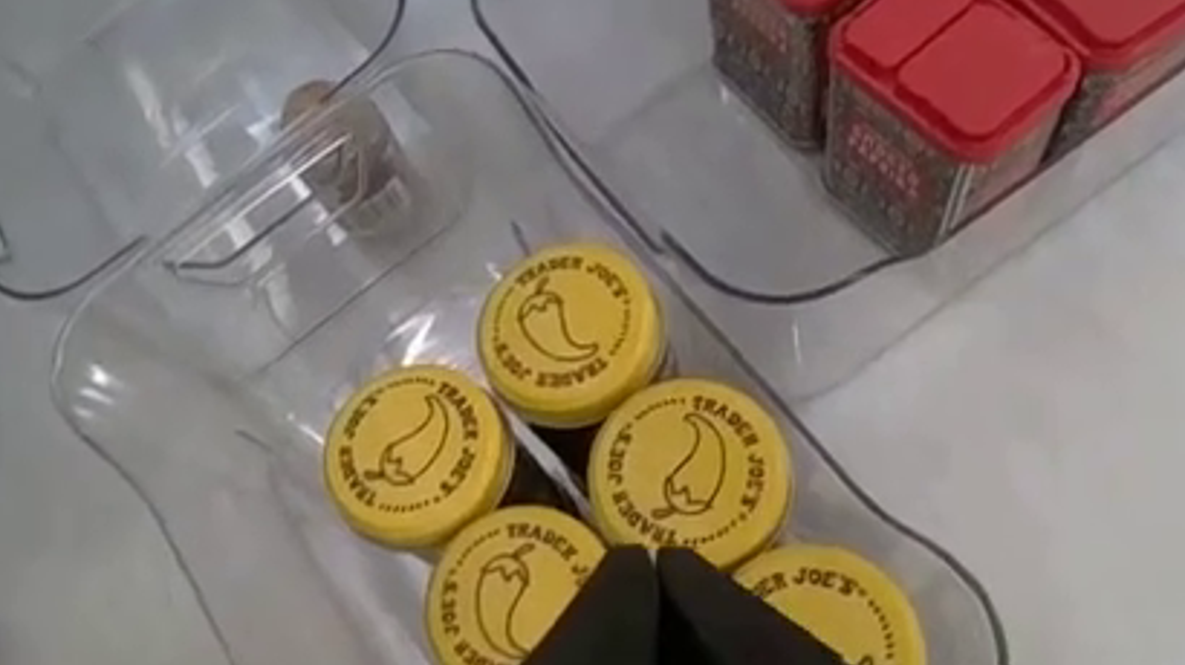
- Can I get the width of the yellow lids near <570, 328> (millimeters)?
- around 50 millimeters
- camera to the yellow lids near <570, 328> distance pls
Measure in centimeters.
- around 25.0 centimeters
